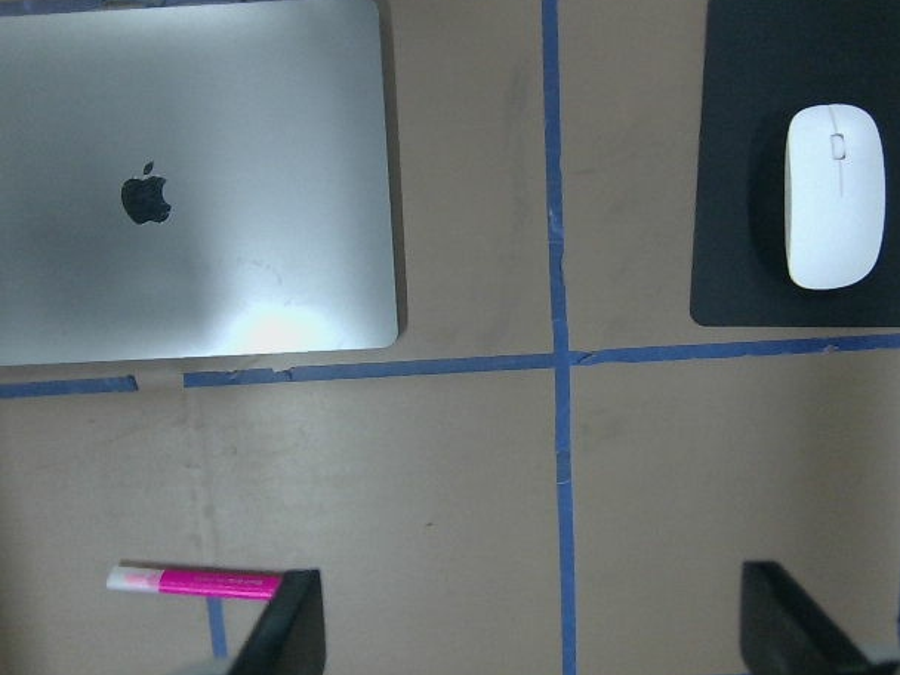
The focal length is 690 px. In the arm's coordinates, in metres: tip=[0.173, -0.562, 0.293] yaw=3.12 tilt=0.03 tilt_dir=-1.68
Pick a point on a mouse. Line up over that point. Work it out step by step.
Mouse: pixel (834, 188)
Spot straight below the gripper: (495, 383)
Offset right in the picture ≈ 0.205 m
Offset up in the picture ≈ 0.118 m
Picture right, in the arm's axes = (cos(yaw), sin(yaw)) = (cos(3.12), sin(3.12)) = (-1.000, 0.022)
Picture up, in the arm's axes = (-sin(yaw), cos(yaw)) = (-0.022, -1.000)
Move = offset right × picture right + offset up × picture up = 0.205 × (-1.000, 0.022) + 0.118 × (-0.022, -1.000) = (-0.208, -0.113) m
Goal = tip + move = (0.173, -0.562) + (-0.208, -0.113) = (-0.035, -0.675) m
Length of the move = √((-0.208)² + (-0.113)²) = 0.237 m
Lined up to begin with (within 0.02 m)? 0.237 ≥ 0.02, so no
